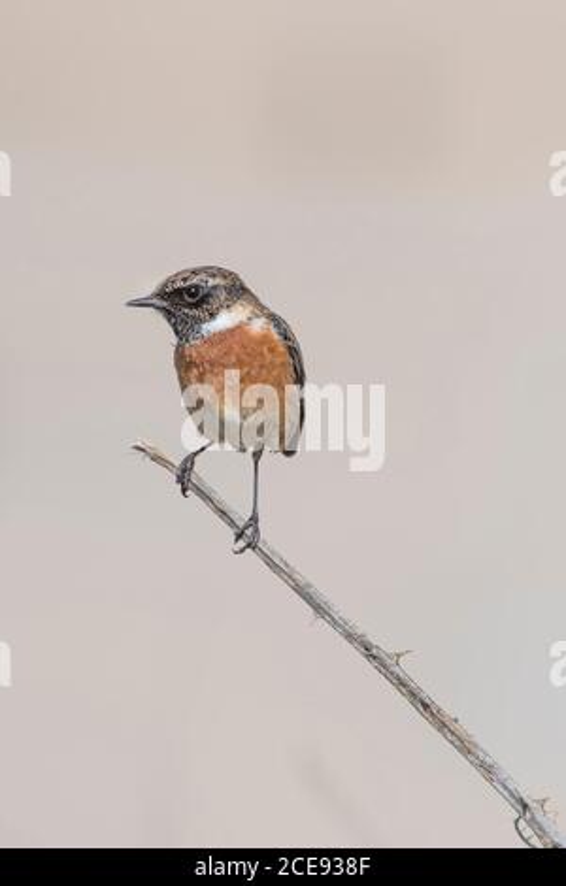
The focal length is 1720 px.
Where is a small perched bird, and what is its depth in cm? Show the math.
Pixel: (231, 349)
Edges: (204, 266), (257, 541)
Span in pixels = sqrt((257 - 204)^2 + (541 - 266)^2) = 280 px
Real span: about 9.8 cm
Depth = focal length * real span / span in pixels = 1720 * 9.8 / 280 = 60.2 cm
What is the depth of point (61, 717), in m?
0.610
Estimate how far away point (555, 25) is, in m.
0.618
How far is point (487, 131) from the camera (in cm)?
61.6
